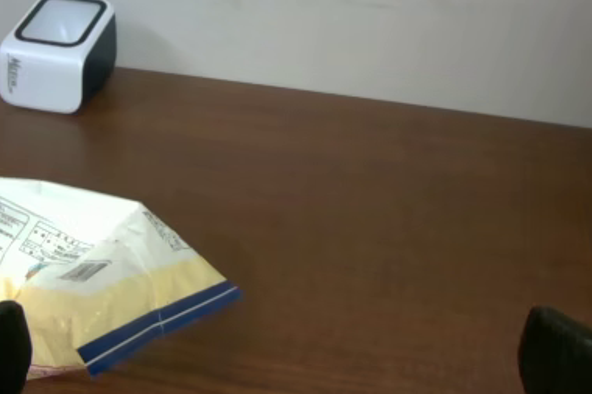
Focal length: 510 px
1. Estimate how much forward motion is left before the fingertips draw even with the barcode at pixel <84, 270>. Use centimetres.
13.3 centimetres.
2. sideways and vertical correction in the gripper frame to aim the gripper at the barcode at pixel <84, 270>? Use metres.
0.096 metres to the left and 0.092 metres down.
